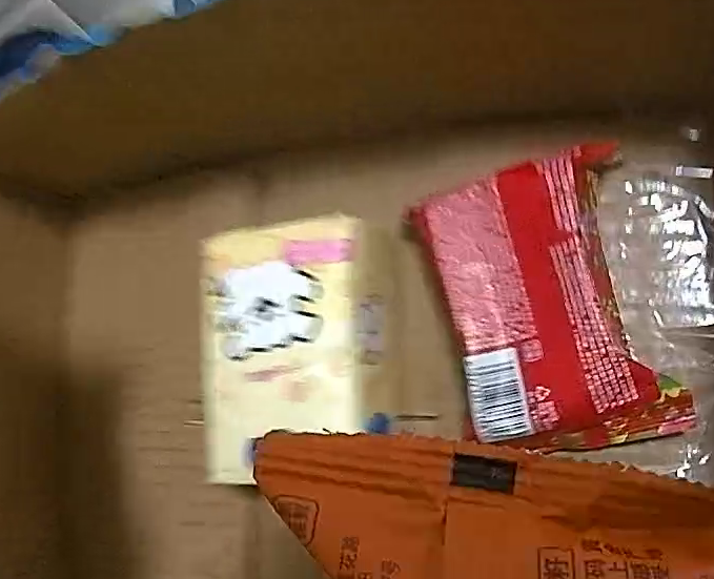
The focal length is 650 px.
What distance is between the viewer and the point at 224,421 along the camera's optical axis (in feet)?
0.842

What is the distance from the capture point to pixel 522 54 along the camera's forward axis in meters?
0.216

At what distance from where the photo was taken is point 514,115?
261 millimetres

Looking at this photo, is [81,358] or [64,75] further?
[81,358]

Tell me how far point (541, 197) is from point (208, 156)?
157mm

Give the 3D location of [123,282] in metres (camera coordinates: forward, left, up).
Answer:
(0.331, 0.124, 0.008)

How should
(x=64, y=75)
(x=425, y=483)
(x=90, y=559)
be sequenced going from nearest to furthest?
1. (x=425, y=483)
2. (x=64, y=75)
3. (x=90, y=559)

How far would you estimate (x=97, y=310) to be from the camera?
1.096 ft

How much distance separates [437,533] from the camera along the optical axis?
80 millimetres

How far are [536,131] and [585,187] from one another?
0.039 metres

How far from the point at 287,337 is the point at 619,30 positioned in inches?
6.47

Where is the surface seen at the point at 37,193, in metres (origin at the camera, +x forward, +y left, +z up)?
(0.318, 0.172, 0.058)

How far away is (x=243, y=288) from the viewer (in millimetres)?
259

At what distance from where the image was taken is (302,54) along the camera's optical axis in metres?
0.222

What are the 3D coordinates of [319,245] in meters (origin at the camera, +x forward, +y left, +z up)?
(0.249, 0.015, 0.017)

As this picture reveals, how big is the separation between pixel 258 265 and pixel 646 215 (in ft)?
0.505

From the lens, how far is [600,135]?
25.1cm

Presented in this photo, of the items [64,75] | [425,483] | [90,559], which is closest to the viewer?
[425,483]

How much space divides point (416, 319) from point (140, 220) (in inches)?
6.41

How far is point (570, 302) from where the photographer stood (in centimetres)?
22.7

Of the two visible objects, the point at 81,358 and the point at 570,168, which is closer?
the point at 570,168

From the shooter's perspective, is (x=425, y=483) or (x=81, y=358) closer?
(x=425, y=483)
